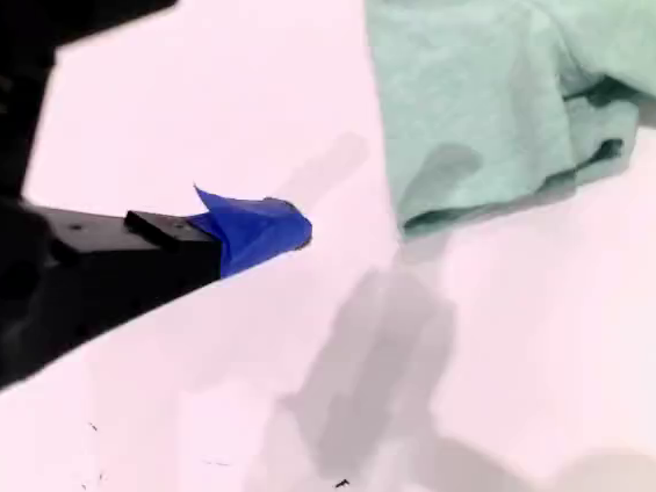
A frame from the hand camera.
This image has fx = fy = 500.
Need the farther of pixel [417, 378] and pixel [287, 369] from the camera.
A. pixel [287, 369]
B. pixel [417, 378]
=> A
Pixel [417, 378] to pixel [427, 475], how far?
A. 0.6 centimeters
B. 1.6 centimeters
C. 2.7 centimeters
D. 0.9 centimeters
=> C
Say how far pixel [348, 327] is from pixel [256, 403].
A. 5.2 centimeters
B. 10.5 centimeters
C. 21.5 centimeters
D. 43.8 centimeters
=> A
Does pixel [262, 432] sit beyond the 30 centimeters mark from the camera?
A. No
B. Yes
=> A
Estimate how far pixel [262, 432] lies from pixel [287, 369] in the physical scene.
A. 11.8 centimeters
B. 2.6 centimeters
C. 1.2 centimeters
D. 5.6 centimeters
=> B
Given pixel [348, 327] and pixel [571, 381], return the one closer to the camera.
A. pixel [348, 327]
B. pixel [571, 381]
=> B
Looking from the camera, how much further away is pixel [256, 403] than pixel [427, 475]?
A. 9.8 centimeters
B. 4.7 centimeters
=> B
